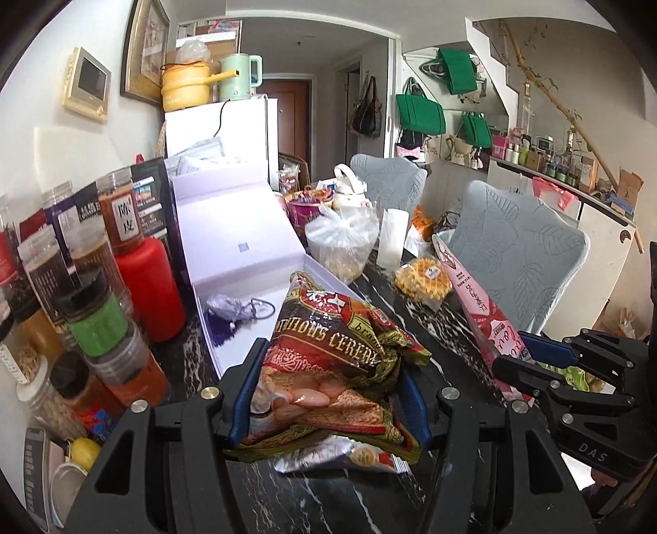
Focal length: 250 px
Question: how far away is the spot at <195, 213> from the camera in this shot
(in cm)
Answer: 46.0 cm

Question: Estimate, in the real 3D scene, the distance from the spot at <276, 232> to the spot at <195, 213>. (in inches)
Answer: 7.1 in

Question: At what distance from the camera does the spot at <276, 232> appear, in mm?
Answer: 490 mm

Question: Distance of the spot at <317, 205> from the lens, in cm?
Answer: 61.9 cm

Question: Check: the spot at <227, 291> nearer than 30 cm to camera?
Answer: no

